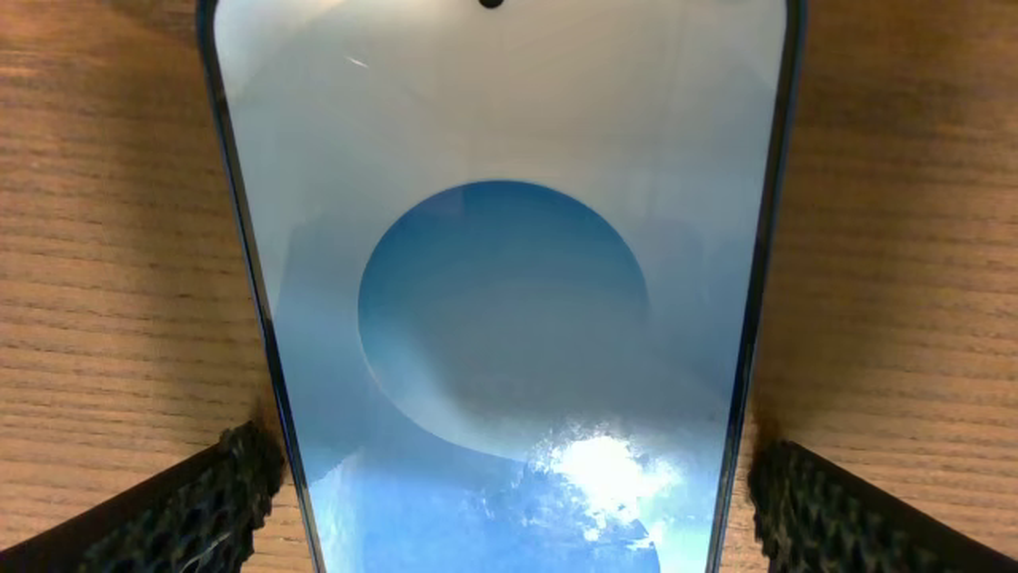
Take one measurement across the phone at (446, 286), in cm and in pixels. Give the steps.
Real size ≈ 7.5 cm
Opposite edges: (253, 286), (761, 286)
Size in the image = 761 − 253 = 508 px
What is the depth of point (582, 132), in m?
0.067
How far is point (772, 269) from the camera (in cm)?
8.3
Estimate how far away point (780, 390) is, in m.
0.091
